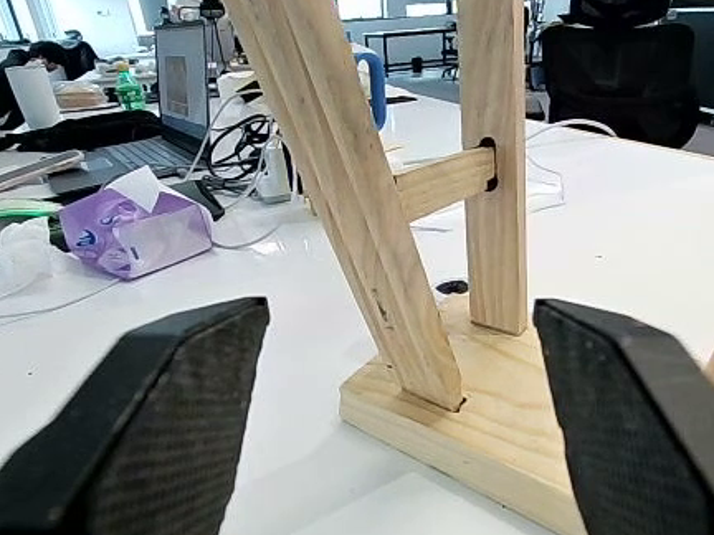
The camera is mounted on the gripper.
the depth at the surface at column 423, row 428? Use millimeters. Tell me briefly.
The surface at column 423, row 428 appears at a camera distance of 252 mm.
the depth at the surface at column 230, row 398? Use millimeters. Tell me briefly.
The surface at column 230, row 398 appears at a camera distance of 83 mm.
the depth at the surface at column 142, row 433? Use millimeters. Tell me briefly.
The surface at column 142, row 433 appears at a camera distance of 62 mm.
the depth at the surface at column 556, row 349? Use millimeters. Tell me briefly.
The surface at column 556, row 349 appears at a camera distance of 86 mm.
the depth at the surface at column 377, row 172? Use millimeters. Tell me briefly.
The surface at column 377, row 172 appears at a camera distance of 207 mm.
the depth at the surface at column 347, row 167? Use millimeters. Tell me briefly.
The surface at column 347, row 167 appears at a camera distance of 206 mm.
